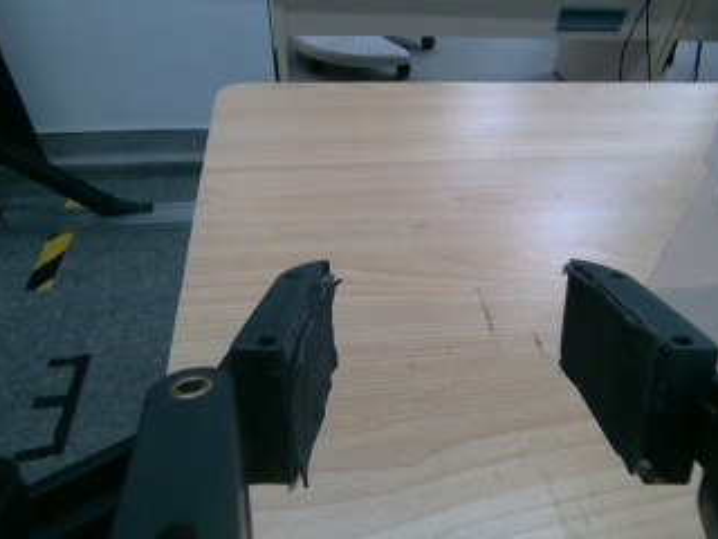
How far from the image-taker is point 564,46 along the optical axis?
1943mm

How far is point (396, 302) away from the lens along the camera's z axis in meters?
0.248

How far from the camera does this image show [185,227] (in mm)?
1194

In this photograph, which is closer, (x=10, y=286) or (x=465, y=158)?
(x=465, y=158)

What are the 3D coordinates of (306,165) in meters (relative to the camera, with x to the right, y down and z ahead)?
(-0.035, -0.071, 0.336)

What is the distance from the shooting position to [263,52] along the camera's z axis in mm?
1305

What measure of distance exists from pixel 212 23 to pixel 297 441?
137.7 cm

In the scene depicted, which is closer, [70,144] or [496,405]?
[496,405]

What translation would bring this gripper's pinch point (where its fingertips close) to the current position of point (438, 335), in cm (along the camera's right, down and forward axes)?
(2.0, 2.5, 12.0)

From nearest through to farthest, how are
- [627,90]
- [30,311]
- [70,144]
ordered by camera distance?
[627,90] → [30,311] → [70,144]

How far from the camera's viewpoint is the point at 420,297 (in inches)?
9.88

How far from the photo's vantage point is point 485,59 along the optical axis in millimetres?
2030

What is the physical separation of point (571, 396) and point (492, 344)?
0.042 m

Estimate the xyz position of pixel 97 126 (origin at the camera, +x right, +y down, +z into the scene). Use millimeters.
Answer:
(-712, -391, 1387)

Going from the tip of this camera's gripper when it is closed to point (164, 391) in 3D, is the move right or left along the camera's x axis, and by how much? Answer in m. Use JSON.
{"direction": "left", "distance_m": 0.045}

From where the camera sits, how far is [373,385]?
0.212 meters

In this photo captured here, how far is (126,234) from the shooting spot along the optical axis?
1.169 m

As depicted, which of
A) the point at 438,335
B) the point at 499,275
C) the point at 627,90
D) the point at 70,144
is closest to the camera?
the point at 438,335

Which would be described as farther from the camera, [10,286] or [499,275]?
[10,286]

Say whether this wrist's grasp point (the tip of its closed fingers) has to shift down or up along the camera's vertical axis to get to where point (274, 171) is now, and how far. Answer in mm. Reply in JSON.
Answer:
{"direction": "up", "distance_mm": 72}

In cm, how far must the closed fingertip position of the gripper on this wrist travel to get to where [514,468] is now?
11.0

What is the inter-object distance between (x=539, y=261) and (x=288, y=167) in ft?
0.574

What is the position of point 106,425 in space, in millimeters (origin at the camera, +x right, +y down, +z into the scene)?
(-408, 253, 822)

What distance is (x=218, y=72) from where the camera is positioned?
1.326 m

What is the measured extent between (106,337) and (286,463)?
3.256ft

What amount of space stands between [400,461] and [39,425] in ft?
2.774

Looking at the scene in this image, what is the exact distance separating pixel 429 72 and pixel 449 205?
1773 millimetres
